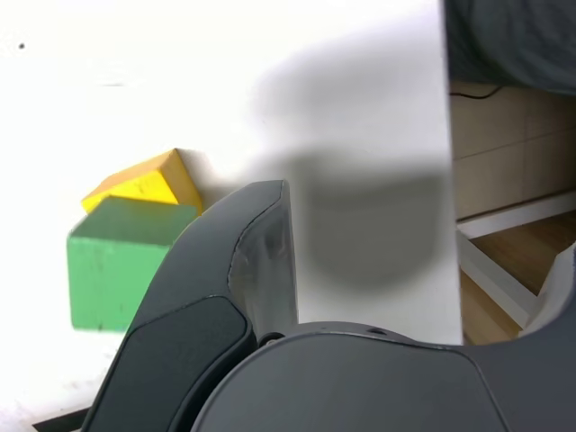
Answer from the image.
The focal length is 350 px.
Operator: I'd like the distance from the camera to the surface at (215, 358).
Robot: around 6.3 cm
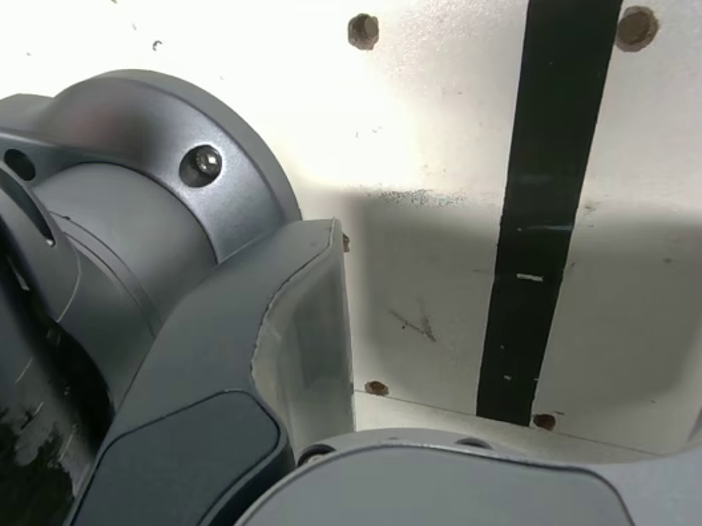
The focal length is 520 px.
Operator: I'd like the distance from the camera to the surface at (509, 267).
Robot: around 16.3 cm
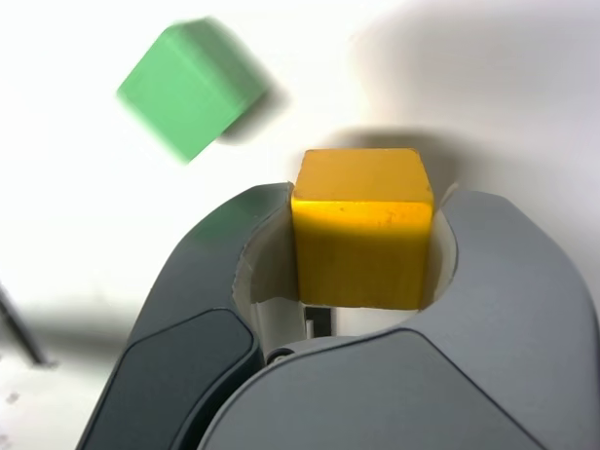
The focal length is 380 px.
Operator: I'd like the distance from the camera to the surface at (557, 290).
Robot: around 6.8 cm
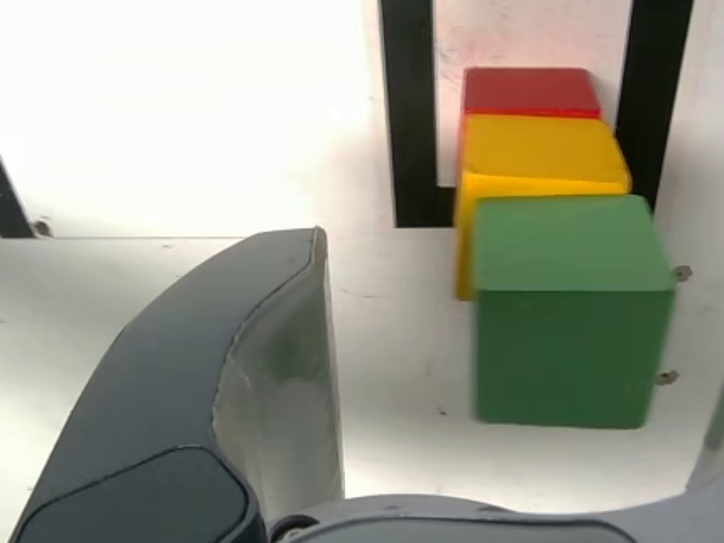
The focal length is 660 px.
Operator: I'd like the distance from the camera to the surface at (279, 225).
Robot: around 27.9 cm
